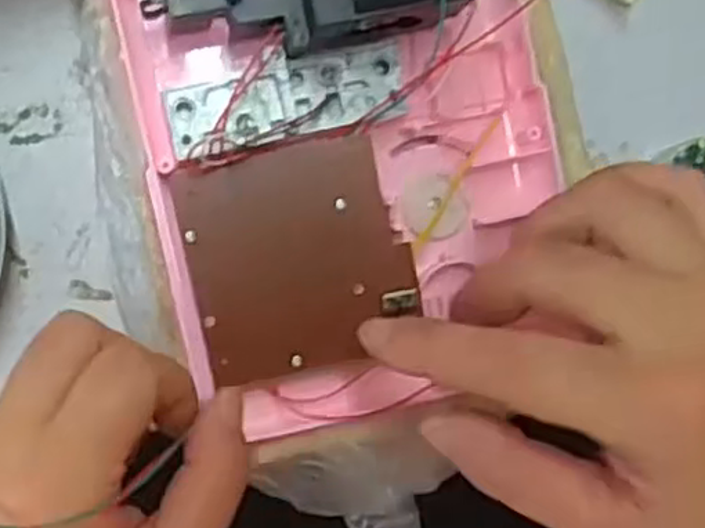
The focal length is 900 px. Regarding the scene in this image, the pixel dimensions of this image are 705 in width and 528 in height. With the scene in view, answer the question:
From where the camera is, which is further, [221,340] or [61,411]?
[221,340]

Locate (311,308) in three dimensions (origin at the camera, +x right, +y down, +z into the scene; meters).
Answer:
(-0.014, 0.015, 0.302)

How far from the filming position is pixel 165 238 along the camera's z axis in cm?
29.0

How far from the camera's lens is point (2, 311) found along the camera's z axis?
1.037ft

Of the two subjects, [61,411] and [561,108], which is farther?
[561,108]

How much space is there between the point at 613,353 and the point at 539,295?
2.8 cm

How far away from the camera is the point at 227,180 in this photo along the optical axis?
0.295 meters

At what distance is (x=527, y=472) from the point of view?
252 millimetres

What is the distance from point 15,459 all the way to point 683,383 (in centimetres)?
17.5

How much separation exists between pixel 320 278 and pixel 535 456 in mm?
93

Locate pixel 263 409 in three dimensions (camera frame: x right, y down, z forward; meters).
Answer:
(-0.030, 0.049, 0.299)

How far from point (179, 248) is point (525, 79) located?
0.128m

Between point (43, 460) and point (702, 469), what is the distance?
0.170 meters

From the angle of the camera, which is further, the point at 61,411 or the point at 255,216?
the point at 255,216

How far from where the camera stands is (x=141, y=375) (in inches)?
9.81

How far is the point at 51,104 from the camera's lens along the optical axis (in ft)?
1.051

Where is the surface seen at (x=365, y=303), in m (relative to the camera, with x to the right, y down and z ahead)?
(0.004, 0.014, 0.302)

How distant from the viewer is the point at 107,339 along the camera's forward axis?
0.262 metres

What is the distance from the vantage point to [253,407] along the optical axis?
0.979 feet

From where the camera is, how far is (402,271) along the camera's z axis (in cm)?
30.4

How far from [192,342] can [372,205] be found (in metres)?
0.075
